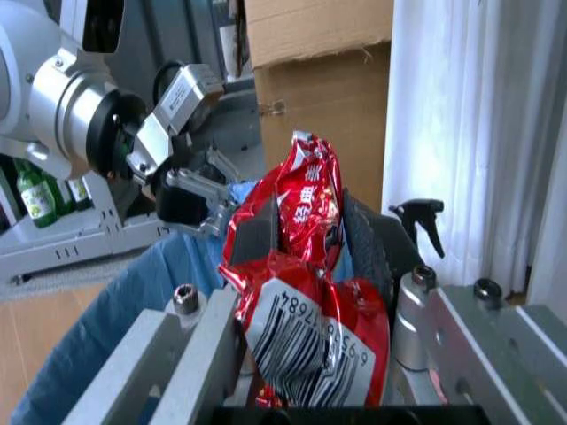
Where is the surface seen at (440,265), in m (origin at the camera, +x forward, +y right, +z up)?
(0.558, 0.315, -0.075)

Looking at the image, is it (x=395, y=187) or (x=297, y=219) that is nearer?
(x=297, y=219)

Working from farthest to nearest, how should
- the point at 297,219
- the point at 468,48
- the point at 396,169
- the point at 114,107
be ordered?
the point at 396,169
the point at 468,48
the point at 114,107
the point at 297,219

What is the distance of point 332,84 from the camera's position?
0.67 meters

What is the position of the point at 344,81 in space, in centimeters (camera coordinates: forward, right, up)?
(66.7, 14.9, 23.4)

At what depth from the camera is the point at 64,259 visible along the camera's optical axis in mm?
872

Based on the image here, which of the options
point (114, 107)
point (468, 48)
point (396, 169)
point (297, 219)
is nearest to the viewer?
point (297, 219)

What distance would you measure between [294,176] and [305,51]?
0.53 meters

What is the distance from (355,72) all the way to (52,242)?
937mm

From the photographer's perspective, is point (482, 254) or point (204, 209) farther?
point (482, 254)

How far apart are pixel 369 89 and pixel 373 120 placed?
58 mm

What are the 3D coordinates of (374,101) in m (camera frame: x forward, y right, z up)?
(0.681, 0.224, 0.203)

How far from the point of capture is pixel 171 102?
0.960 ft

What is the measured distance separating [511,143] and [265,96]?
493mm

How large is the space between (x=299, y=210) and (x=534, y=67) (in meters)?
0.50

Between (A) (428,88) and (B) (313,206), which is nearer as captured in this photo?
(B) (313,206)

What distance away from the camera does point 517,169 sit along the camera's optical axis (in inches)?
18.92

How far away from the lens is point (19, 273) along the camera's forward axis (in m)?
0.89

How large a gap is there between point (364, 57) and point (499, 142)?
1.006ft

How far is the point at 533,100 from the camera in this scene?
1.439ft

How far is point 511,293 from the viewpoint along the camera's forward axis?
588mm

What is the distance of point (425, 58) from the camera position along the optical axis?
483 millimetres

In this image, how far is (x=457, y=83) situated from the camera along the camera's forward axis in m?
0.45
